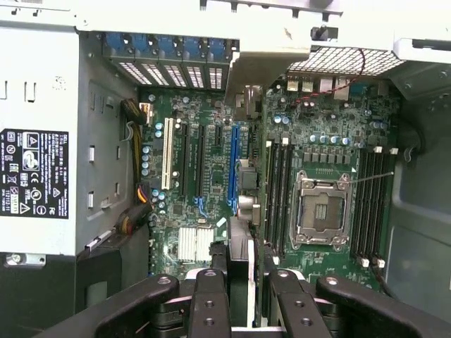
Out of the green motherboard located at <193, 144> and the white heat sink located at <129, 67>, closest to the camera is the white heat sink.
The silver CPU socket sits 13.8 in from the camera.
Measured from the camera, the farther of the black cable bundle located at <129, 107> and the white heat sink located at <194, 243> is the white heat sink.
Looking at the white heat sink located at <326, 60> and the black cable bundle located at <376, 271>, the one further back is the black cable bundle.
